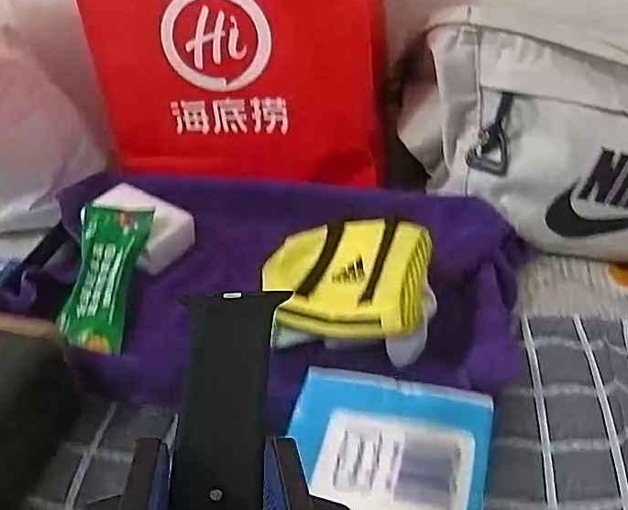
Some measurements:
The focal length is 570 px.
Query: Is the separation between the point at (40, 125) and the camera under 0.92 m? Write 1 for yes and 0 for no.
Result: 1
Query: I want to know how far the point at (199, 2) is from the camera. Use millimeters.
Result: roughly 379 mm
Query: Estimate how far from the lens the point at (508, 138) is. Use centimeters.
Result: roughly 39.8 cm
